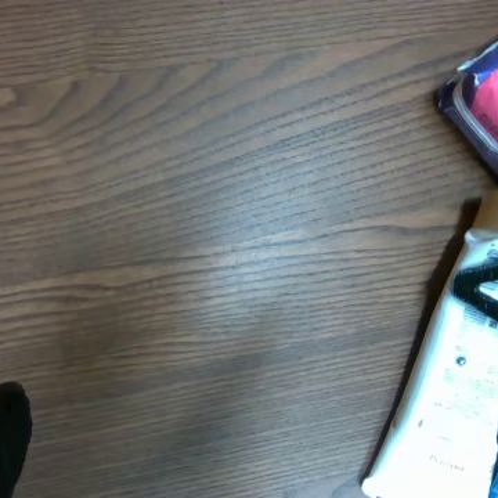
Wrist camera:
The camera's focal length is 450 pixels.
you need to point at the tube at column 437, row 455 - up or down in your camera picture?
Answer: Shift down.
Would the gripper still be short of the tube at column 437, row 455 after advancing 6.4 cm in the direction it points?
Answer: yes
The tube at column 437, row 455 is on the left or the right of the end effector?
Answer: I'd say right.
